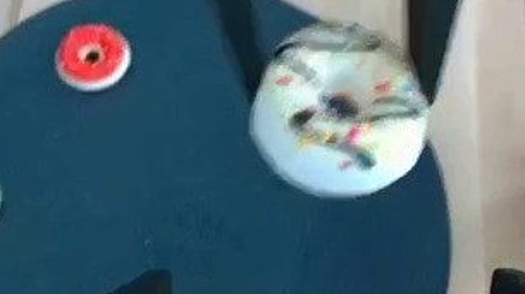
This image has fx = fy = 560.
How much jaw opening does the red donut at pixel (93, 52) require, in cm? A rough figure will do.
I'd say 5 centimetres.

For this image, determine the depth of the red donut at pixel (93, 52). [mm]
Approximately 401 millimetres.

